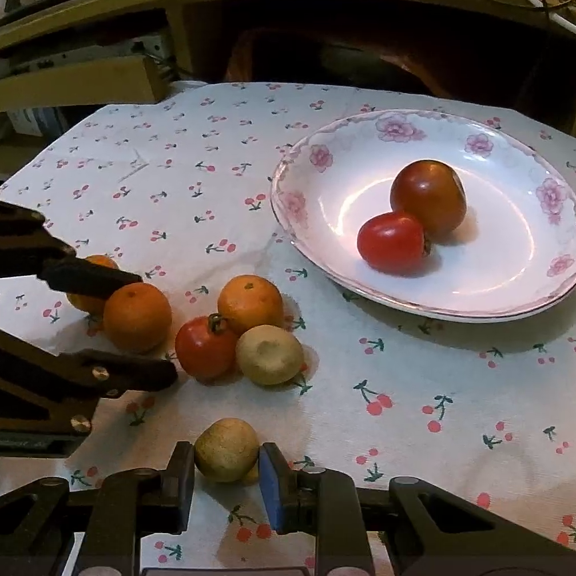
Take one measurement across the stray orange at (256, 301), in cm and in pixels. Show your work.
Real span ≈ 3.0 cm
Edges: (218, 309), (281, 297)
Span in pixels = sqrt((281 - 218)^2 + (309 - 297)^2) = 64 px
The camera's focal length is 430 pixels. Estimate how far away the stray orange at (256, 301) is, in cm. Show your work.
Depth = focal length * real span / span in pixels = 430 * 3.0 / 64 = 20.2 cm
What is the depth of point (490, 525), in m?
0.064
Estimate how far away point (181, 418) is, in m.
0.192
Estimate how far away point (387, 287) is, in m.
0.198
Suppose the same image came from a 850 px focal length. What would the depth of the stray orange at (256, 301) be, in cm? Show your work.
Depth = focal length * real span / span in pixels = 850 * 3.0 / 64 = 39.8 cm
